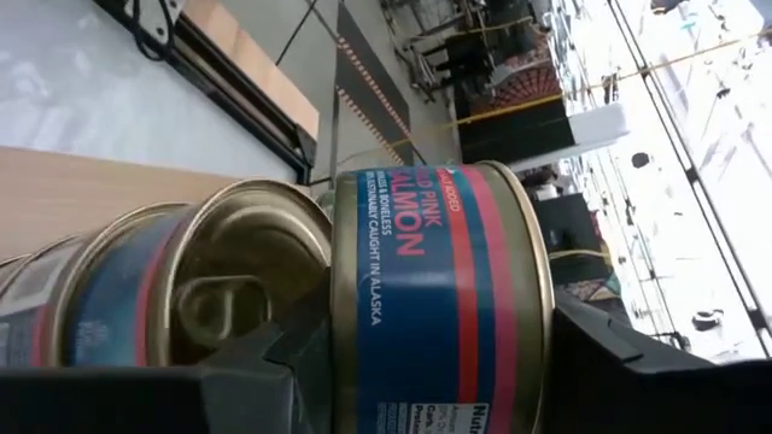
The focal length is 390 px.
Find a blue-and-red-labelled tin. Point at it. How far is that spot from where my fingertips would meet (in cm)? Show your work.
Where the fingertips would meet: pixel (431, 285), depth ~ 10.9 cm
Blue-and-red-labelled tin: pixel (443, 303), depth ~ 7.9 cm
Ahead = object depth - fingertip depth = 7.9 - 10.9 = -3.0 cm
Right of the fingertips ~ 0.0 cm
Down from the fingertips ~ -0.1 cm
Total distance = sqrt(ahead**2 + right**2 + down**2) = sqrt((-3.0)**2 + 0.0**2 + (-0.1)**2) = 3.0 cm
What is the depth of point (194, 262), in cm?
10.7
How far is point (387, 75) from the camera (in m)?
3.922
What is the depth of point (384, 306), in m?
0.079
